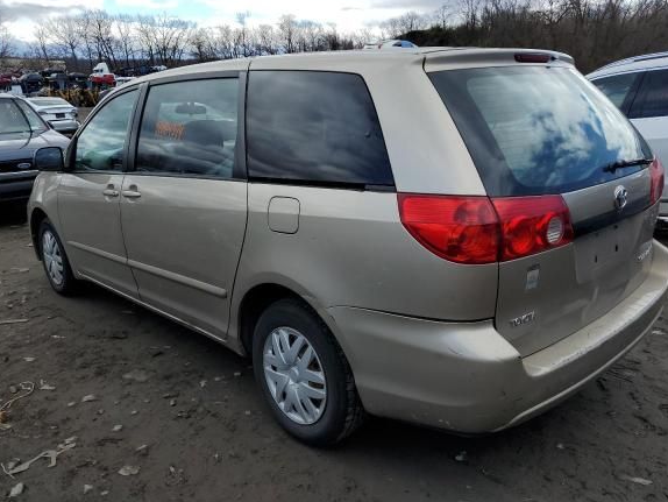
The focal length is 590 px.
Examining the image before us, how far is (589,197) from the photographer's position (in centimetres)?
232

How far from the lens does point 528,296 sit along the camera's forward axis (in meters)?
2.17

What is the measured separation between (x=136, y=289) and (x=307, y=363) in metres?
1.69

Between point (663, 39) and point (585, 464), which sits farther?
point (663, 39)

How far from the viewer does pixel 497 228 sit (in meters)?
2.05

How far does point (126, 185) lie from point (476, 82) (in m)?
2.29

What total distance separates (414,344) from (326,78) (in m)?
1.22

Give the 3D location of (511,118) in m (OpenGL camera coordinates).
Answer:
(0.71, 0.53, -2.31)

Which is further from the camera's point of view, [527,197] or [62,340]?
[62,340]

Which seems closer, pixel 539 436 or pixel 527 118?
pixel 527 118

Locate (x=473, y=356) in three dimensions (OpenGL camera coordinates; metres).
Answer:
(0.49, -0.37, -2.06)

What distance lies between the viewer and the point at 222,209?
2.89 meters

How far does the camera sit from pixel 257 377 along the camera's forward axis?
3.01 m

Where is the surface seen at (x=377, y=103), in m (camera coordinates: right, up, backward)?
(0.17, 0.59, -2.33)

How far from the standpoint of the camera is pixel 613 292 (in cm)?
260

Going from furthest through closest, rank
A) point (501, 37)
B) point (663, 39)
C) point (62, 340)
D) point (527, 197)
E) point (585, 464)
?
point (501, 37)
point (663, 39)
point (62, 340)
point (585, 464)
point (527, 197)

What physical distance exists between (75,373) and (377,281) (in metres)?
2.41

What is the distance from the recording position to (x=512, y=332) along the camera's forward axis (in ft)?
7.09

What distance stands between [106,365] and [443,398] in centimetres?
248

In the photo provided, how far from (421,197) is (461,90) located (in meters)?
0.48

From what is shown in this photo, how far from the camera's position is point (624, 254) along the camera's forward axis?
2598 millimetres

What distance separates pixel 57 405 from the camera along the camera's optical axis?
3.33 meters

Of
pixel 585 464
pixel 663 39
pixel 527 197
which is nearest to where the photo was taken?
pixel 527 197
